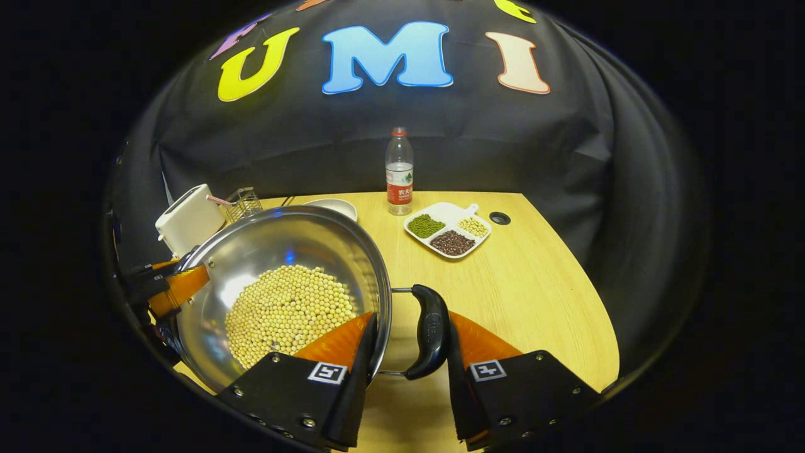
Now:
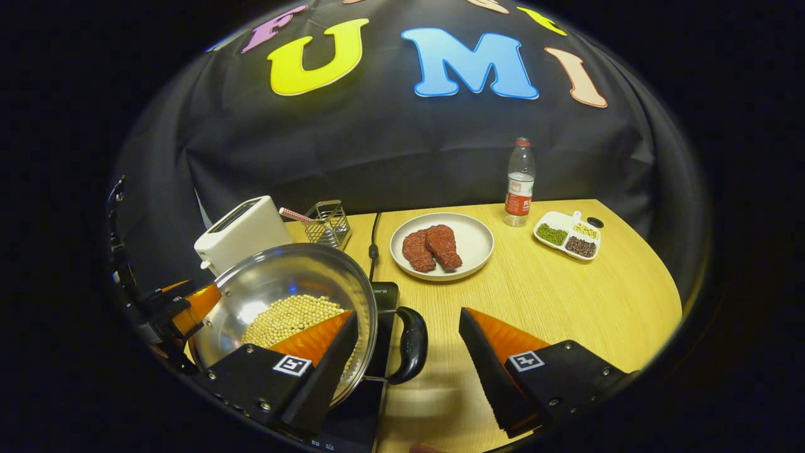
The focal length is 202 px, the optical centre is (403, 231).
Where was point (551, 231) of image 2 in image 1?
[429, 223]
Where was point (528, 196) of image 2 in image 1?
[404, 186]
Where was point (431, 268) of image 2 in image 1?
hidden
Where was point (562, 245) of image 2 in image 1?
[427, 239]
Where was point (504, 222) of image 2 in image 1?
[388, 210]
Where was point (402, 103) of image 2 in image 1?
[312, 101]
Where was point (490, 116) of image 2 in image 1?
[393, 107]
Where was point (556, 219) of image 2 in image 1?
[444, 211]
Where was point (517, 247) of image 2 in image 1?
[383, 237]
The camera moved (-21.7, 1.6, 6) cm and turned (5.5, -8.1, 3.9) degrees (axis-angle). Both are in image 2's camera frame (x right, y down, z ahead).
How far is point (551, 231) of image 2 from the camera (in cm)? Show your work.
In image 1: (429, 223)
Lens distortion: too large to triangulate
Estimated depth ≈ 36.7 cm
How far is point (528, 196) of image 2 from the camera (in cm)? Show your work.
In image 1: (404, 186)
Lens distortion: too large to triangulate
Estimated depth ≈ 37.9 cm
